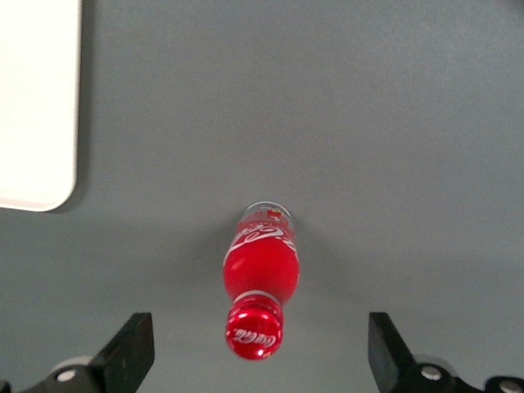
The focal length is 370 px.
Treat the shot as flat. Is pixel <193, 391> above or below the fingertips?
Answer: Below
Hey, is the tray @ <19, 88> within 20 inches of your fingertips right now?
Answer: Yes
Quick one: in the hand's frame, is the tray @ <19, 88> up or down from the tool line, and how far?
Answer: 4.9 inches up
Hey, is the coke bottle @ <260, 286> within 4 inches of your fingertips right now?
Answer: Yes
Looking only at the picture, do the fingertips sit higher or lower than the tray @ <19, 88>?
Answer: Lower
